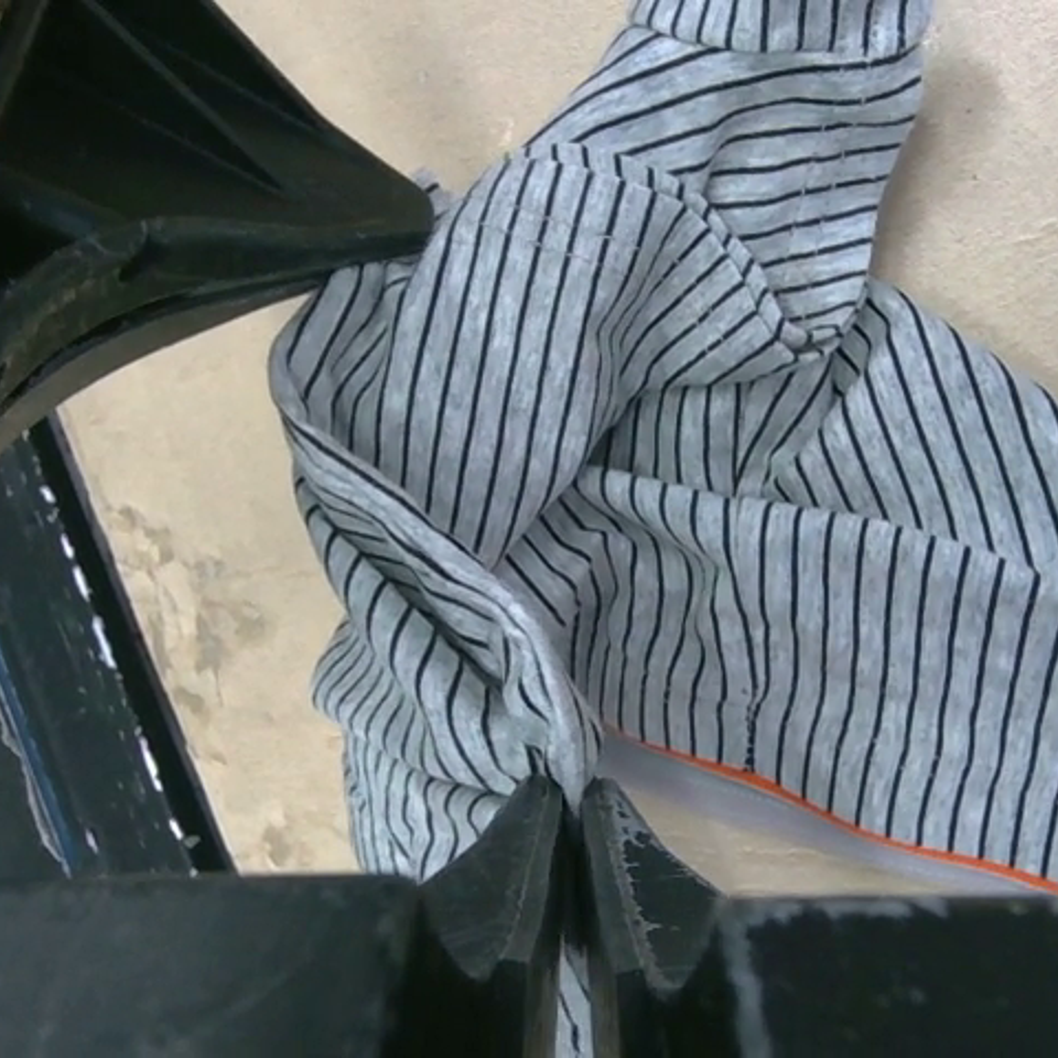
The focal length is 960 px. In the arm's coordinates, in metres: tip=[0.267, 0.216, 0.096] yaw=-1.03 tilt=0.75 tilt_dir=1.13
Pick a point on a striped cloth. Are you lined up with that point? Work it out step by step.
Striped cloth: at (717, 523)
Spot straight below the gripper: (717, 671)
Offset right in the picture ~ 0.001 m
Offset up in the picture ~ 0.033 m
Picture right, in the arm's axes = (cos(yaw), sin(yaw)) = (cos(-1.03), sin(-1.03)) = (0.515, -0.857)
Picture up, in the arm's axes = (-sin(yaw), cos(yaw)) = (0.857, 0.515)
Move = offset right * picture right + offset up * picture up = 0.001 * (0.515, -0.857) + 0.033 * (0.857, 0.515) = (0.029, 0.016) m
Target = tip + move = (0.267, 0.216) + (0.029, 0.016) = (0.296, 0.232) m
Distance to move = sqrt(0.029**2 + 0.016**2) = 0.033 m
Lined up (within 0.02 m)? 0.033 >= 0.02, so no
